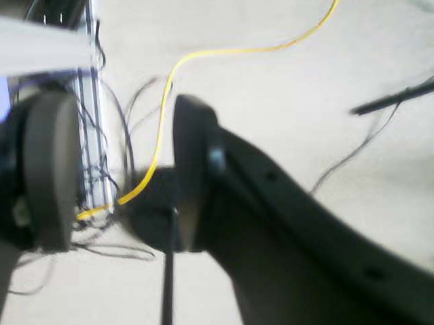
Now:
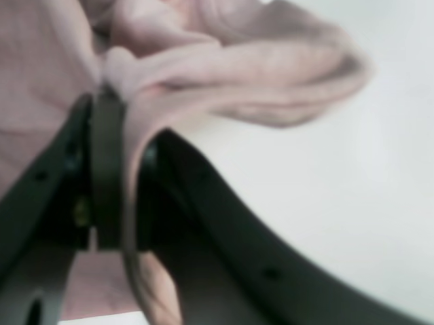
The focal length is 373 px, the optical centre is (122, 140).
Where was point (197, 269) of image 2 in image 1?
on the gripper
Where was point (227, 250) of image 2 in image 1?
on the gripper
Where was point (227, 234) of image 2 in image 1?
on the gripper
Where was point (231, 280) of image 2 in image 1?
on the gripper
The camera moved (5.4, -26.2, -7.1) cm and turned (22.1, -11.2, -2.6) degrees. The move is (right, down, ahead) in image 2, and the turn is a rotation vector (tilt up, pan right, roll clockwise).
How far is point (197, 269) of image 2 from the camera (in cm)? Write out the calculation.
Same point in image 1: it moves with the camera, so can't triangulate
Estimated depth ≈ 7.3 cm
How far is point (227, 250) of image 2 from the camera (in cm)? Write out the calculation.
Same point in image 1: it moves with the camera, so can't triangulate
Estimated depth ≈ 6.3 cm
